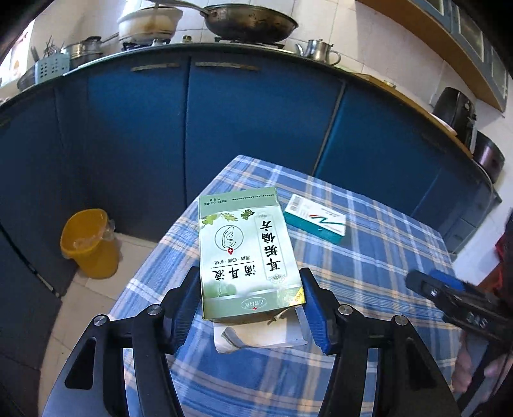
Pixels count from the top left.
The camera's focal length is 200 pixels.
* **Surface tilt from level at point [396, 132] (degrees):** 90
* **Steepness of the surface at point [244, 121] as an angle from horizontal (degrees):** 89
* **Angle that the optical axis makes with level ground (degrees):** 40
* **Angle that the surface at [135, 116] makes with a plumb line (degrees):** 1
